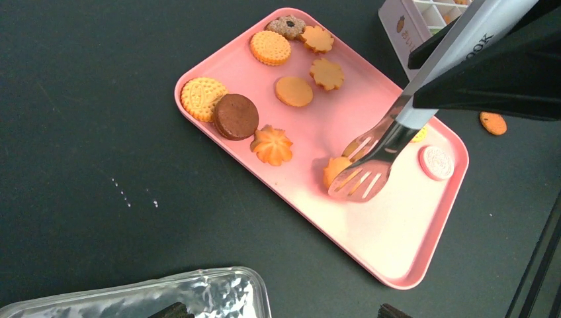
Q: Tell me the distance from the camera to pixel column 261, row 220. [m]
A: 0.263
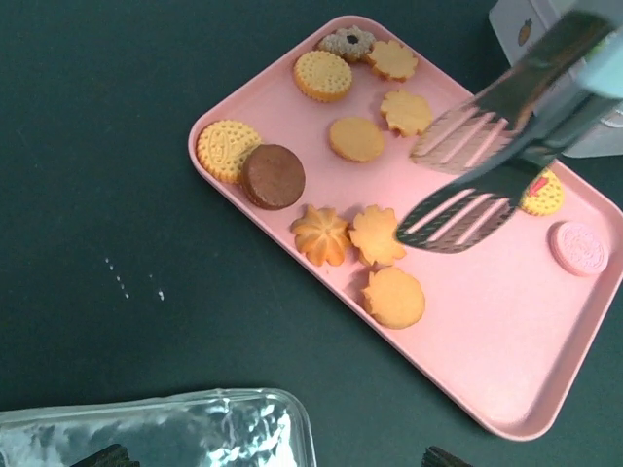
Q: Tell me the distance from the camera to pixel column 40, row 122. [m]
A: 0.280
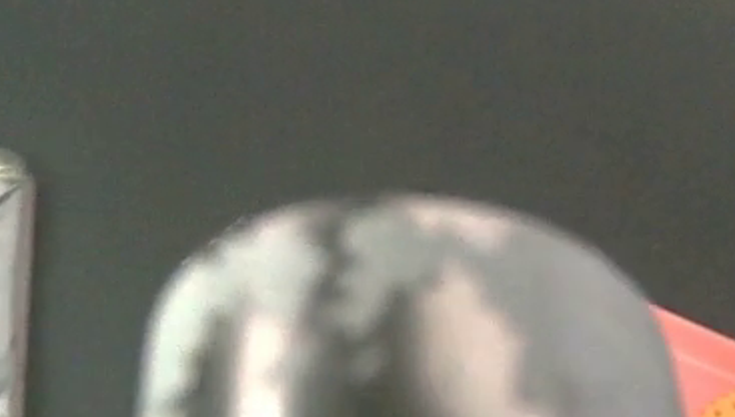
Q: Tell me the distance from the camera to pixel column 89, row 275. [m]
A: 0.368
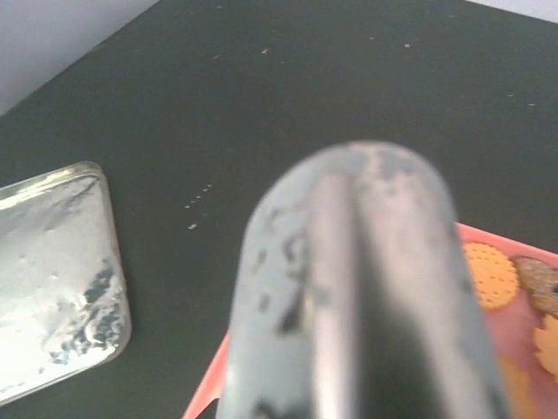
Q: Tell me the distance from the camera to pixel column 269, row 57. [m]
A: 0.414
